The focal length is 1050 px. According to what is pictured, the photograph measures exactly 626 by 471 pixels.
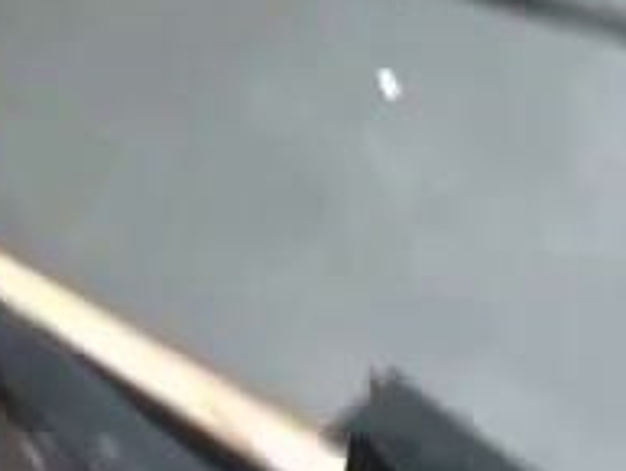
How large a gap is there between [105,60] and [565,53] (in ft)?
2.64

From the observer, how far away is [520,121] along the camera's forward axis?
1.78 metres

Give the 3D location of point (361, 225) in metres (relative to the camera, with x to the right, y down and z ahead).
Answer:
(0.066, -0.014, 1.662)

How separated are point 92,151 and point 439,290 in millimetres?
655

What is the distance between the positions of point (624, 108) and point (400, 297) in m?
0.50

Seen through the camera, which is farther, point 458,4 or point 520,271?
point 458,4

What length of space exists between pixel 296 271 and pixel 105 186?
385mm

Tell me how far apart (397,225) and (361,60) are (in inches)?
15.53

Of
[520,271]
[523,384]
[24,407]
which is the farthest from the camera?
[520,271]

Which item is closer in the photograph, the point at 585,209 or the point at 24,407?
the point at 24,407

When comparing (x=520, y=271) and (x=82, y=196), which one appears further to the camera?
(x=82, y=196)

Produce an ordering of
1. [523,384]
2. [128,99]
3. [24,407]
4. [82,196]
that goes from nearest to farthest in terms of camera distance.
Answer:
[24,407]
[523,384]
[82,196]
[128,99]

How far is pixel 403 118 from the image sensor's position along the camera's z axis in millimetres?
1808

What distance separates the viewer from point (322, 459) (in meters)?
0.37

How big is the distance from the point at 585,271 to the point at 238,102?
2.130 ft

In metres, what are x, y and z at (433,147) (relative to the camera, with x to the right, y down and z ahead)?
(0.178, -0.137, 1.756)

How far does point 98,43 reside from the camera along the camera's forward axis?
2.03 metres

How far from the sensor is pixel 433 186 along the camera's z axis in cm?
170.1

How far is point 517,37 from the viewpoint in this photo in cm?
192.1

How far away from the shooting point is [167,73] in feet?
6.39

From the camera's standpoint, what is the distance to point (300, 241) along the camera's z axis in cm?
164.6

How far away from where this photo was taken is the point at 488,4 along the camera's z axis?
198.9 cm

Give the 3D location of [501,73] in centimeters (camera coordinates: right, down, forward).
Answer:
(29.5, -26.5, 186.0)
